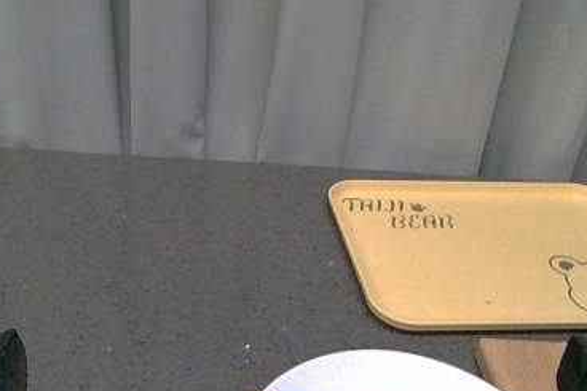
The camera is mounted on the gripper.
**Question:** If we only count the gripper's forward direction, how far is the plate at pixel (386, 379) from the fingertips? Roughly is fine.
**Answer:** about 0.24 m

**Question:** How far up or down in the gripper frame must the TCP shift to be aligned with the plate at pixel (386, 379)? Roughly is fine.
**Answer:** 0.23 m down

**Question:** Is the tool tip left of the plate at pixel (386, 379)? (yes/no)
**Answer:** yes

